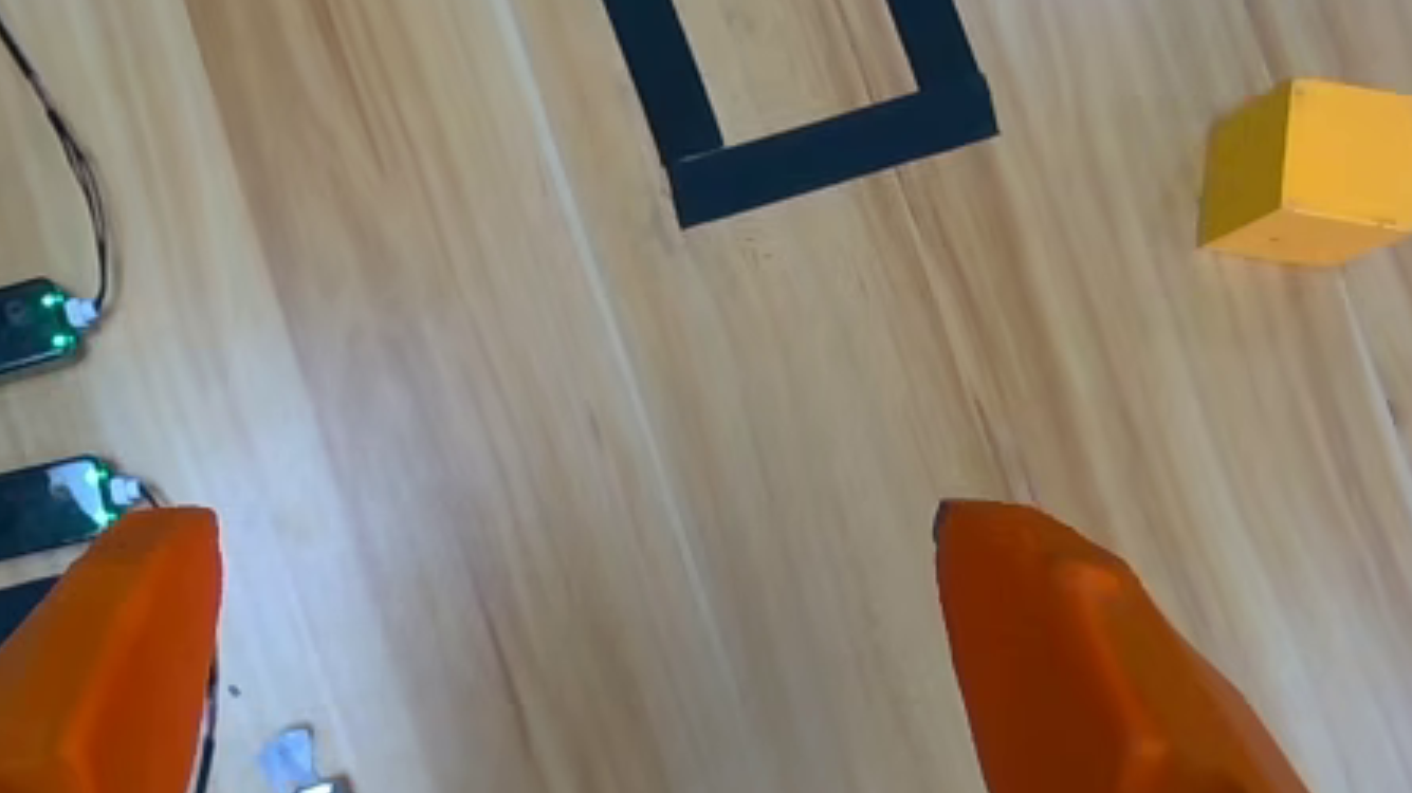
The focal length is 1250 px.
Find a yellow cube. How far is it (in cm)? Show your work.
Position in the image: (1318, 166)
Edges: (1305, 264), (1327, 85)
Size in the image = sqrt((1327 - 1305)**2 + (264 - 85)**2) = 180 px
Physical size ~ 5.2 cm
Distance from the camera = focal length * physical size / size in the image = 1250 * 5.2 / 180 = 36.1 cm
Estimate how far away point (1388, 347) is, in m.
0.374
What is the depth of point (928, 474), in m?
0.366
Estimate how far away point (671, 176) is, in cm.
36.8
